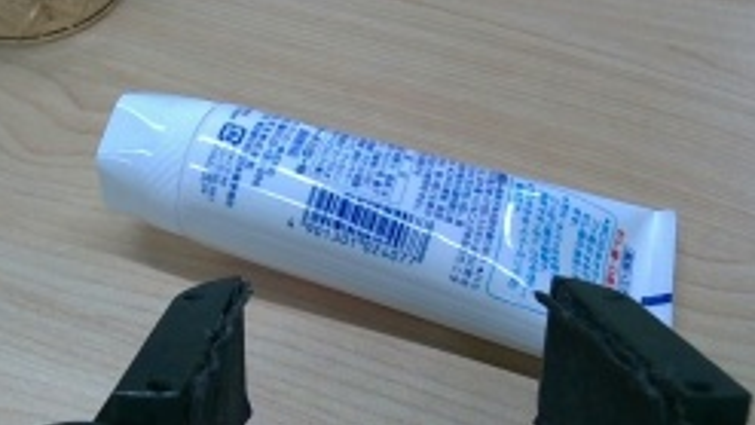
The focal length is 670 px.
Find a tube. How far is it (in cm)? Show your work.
Position in the image: (380, 209)
Opposite edges: (96, 157), (674, 301)
Span in pixels = sqrt((674 - 96)^2 + (301 - 157)^2) = 596 px
Actual span ≈ 15.6 cm
Distance from the camera = focal length * actual span / span in pixels = 670 * 15.6 / 596 = 17.5 cm
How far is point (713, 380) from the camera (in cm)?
7.2
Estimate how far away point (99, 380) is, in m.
0.17
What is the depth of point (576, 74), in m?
0.24
